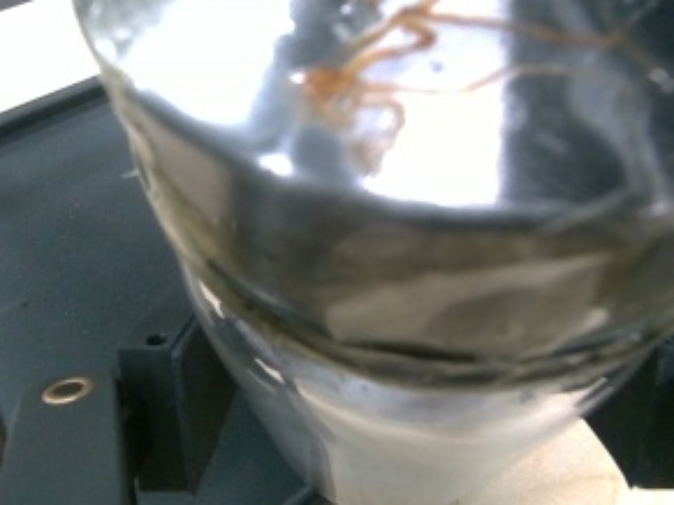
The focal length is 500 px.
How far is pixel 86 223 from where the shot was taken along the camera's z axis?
0.19 meters

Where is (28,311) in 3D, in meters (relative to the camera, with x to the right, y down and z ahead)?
(-0.103, 0.020, 0.169)

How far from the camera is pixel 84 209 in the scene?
19.4 cm

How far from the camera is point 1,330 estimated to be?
16.6 centimetres

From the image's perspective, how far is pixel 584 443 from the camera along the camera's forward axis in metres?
0.14

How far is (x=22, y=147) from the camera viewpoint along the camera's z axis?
0.22m

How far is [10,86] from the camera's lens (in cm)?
26.0

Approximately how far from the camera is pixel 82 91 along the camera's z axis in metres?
0.23

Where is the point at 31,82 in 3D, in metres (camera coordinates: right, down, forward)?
(-0.158, -0.088, 0.261)

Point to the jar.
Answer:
[459, 207]

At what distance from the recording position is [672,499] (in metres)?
0.12
